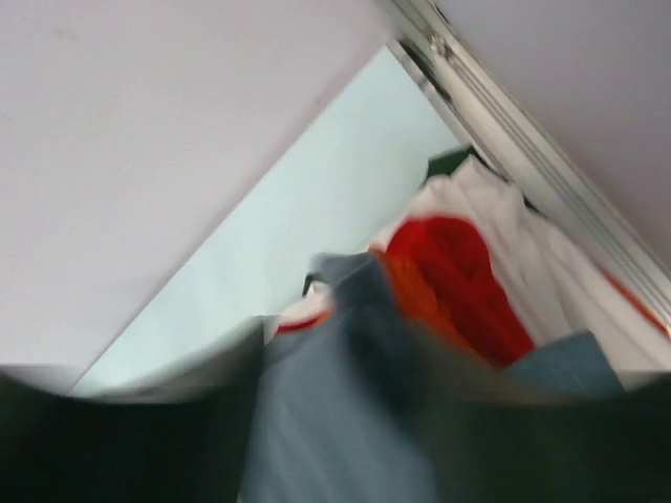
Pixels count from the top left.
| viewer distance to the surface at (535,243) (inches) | 8.6 |
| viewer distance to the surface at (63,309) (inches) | 19.5 |
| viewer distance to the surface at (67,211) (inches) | 14.5 |
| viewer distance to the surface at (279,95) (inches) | 14.2 |
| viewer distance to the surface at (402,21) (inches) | 12.7 |
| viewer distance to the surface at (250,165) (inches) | 16.5 |
